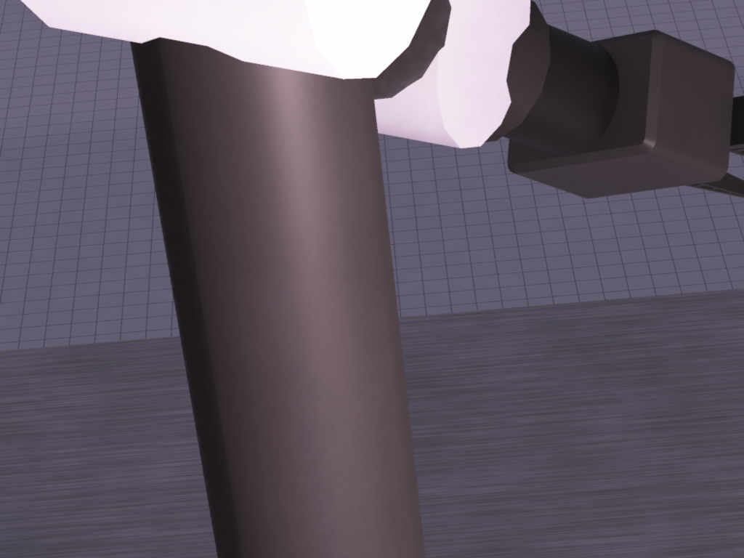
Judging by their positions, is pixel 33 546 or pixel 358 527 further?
pixel 33 546

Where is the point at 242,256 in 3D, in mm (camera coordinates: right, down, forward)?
(-39, -7, 790)

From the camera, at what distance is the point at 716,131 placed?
1.212 metres

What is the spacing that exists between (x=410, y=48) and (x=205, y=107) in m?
0.247

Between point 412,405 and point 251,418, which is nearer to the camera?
point 251,418

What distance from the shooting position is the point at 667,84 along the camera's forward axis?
1191 millimetres

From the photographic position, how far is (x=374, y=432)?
2.759ft

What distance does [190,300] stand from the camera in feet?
2.673

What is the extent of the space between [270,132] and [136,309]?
6.744 ft

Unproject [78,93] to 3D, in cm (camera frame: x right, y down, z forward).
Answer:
(-36.2, -22.9, 324.7)

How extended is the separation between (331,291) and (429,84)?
28.8cm

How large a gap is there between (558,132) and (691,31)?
6.949 feet

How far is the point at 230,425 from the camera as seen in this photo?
833mm

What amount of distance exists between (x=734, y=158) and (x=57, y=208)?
2.530 ft

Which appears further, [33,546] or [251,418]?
[33,546]

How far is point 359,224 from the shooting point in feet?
2.626

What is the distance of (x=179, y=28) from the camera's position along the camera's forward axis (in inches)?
29.26

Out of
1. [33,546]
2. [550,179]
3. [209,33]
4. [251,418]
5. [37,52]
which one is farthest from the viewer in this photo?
[37,52]

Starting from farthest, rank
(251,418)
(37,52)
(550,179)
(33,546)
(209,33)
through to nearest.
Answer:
1. (37,52)
2. (33,546)
3. (550,179)
4. (251,418)
5. (209,33)

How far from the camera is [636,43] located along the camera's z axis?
1198mm

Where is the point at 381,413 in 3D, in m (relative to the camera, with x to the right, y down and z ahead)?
(0.003, 0.043, 0.841)

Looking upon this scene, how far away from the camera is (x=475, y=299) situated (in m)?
2.774
